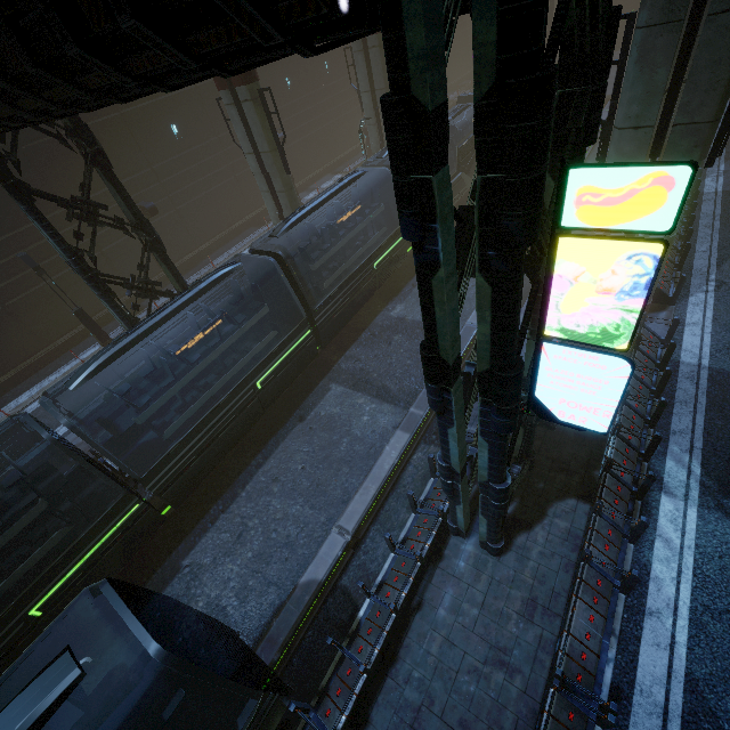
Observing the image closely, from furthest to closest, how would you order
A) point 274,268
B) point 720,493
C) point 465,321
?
point 465,321, point 274,268, point 720,493

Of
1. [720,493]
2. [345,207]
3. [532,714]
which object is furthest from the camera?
[345,207]

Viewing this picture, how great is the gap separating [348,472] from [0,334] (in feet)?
72.8

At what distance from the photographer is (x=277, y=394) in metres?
14.8

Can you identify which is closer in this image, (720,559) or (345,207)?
(720,559)

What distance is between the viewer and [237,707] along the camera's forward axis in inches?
275

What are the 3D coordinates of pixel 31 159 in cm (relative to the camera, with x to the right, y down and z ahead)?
(-1810, -1117, 1980)

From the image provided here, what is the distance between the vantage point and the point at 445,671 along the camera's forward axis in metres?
7.81

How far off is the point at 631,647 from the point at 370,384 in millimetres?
10931

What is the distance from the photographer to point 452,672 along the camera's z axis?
777cm

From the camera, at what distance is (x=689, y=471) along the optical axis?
375 inches

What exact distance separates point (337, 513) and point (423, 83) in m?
11.6

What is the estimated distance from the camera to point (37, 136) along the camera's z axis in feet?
64.6

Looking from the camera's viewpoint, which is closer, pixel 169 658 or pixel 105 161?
pixel 169 658

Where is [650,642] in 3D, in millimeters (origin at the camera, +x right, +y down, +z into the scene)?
(5816, 5654, 7430)

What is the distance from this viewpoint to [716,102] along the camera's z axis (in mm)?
8430

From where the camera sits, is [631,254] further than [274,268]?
No

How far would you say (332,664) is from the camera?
829 cm

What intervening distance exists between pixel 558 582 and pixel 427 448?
17.4 ft

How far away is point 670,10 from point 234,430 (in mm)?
16104

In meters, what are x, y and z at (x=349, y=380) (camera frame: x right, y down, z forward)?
(-0.68, 0.68, 16.17)

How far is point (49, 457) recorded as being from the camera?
50.2 ft

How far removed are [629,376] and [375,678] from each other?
27.2ft
